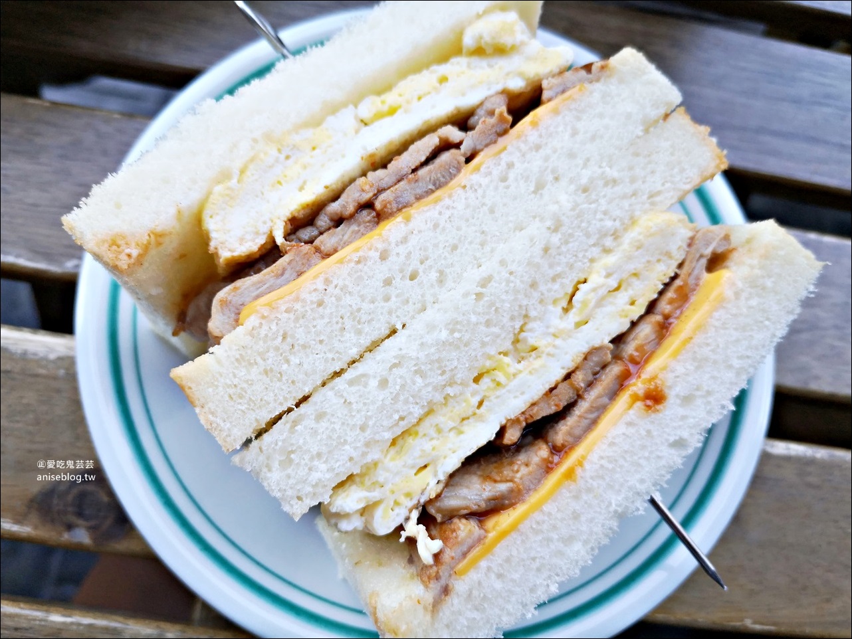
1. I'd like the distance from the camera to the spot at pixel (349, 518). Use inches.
7.2 in
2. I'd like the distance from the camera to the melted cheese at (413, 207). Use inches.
7.3 in
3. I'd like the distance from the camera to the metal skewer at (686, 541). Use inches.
8.1 in
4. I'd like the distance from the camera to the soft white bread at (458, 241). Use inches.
7.4 in
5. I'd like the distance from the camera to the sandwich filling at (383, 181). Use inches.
7.4 in
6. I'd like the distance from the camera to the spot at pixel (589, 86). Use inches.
7.8 in
